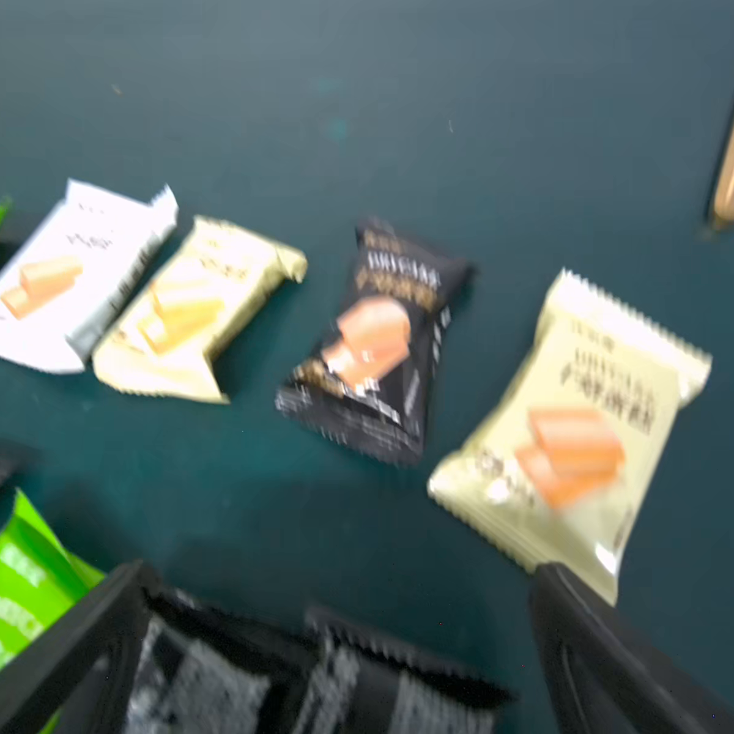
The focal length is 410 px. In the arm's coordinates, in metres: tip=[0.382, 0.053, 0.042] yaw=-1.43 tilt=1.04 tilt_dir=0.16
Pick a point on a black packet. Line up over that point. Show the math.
Black packet: pixel (303, 679)
Going straight down, the gripper lands at: (329, 607)
Error right in the image ≈ -0.006 m
Error up in the image ≈ -0.015 m
Image right, in the arm's axes = (cos(yaw), sin(yaw)) = (cos(-1.43), sin(-1.43)) = (0.140, -0.990)
Image up, in the arm's axes = (-sin(yaw), cos(yaw)) = (0.990, 0.140)
Move = error right · image right + error up · image up = -0.006 · (0.140, -0.990) + (-0.015) · (0.990, 0.140) = (-0.016, 0.004) m
New position = tip + move = (0.382, 0.053) + (-0.016, 0.004) = (0.366, 0.057) m
Length of the move = √((-0.016)² + 0.004²) = 0.016 m
Lined up already (within 0.02 m)? 0.016 < 0.02, so yes
